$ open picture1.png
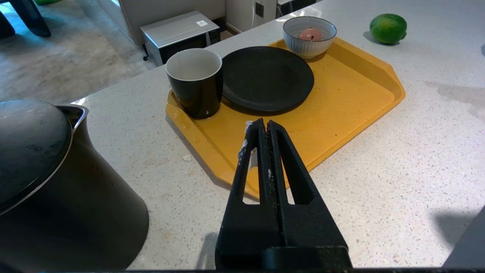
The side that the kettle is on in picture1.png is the left.
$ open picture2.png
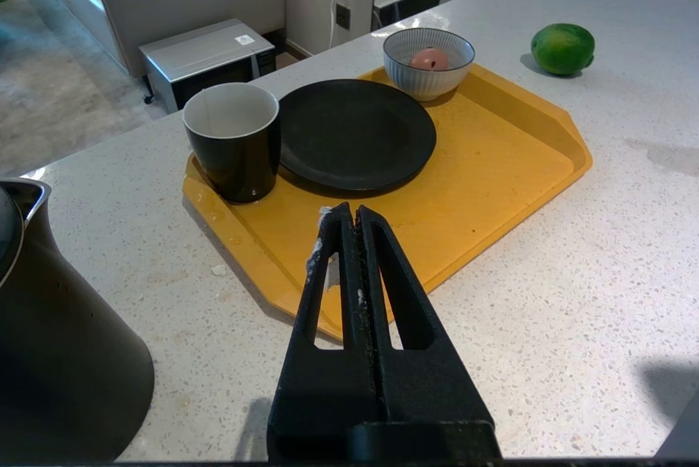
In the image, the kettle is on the left.
